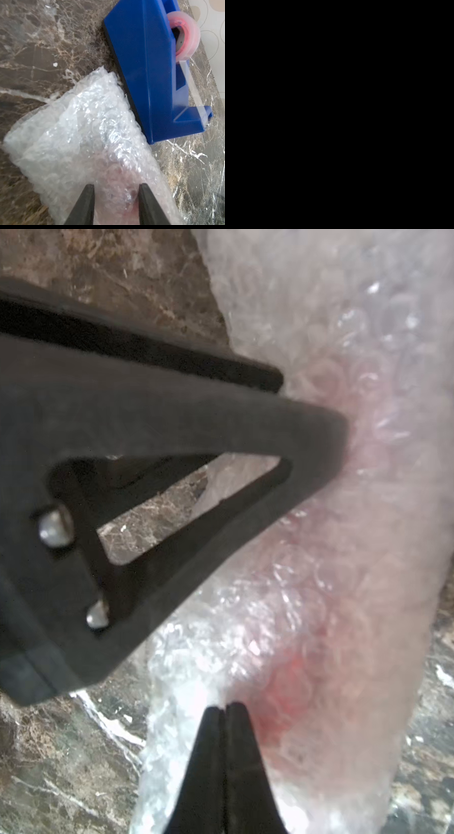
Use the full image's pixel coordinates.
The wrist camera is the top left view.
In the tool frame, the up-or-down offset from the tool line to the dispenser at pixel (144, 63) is 6.5 cm up.
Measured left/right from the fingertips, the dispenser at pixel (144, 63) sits 3.0 cm right.
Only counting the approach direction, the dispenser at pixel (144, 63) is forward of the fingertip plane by 8.8 cm.
